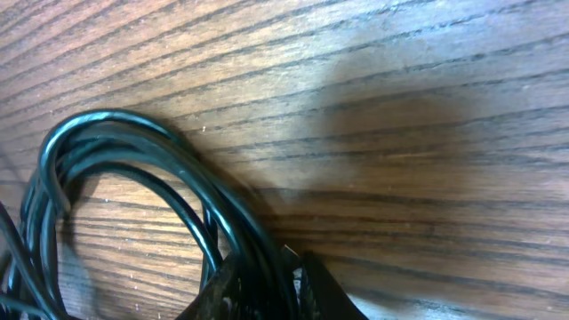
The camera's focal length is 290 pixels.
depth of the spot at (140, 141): 10 centimeters
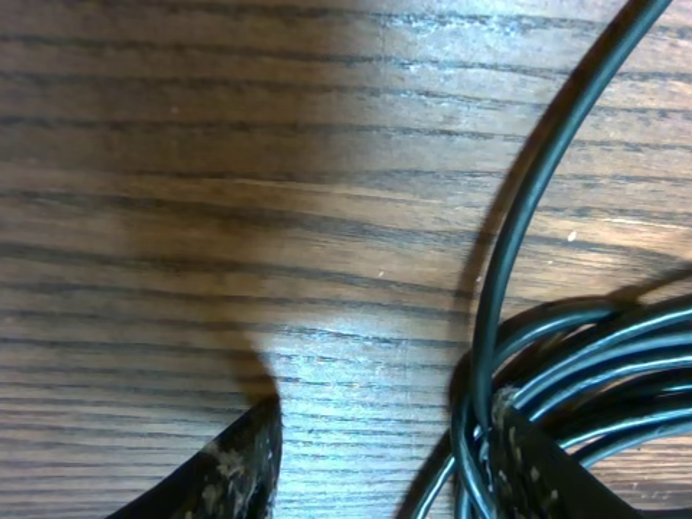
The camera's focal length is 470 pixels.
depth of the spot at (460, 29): 7 centimeters
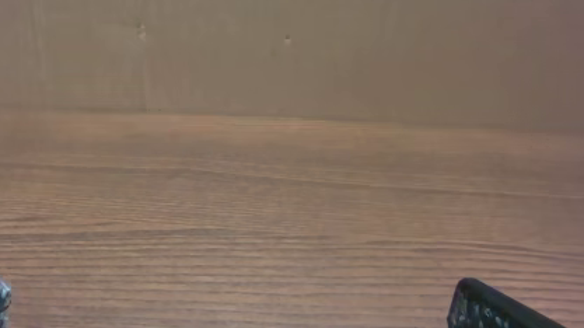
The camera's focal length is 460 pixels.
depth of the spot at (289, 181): 49 centimeters
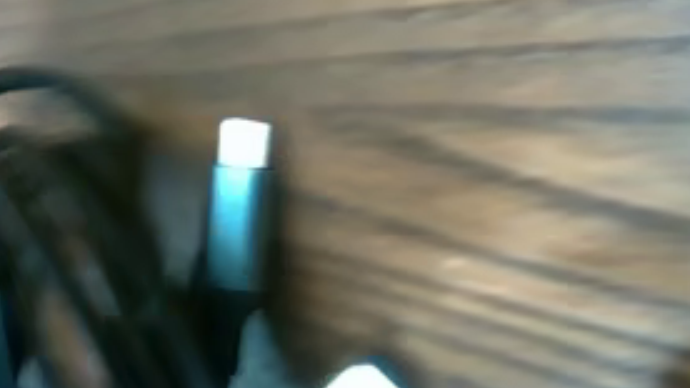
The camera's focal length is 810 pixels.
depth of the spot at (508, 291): 11 centimeters
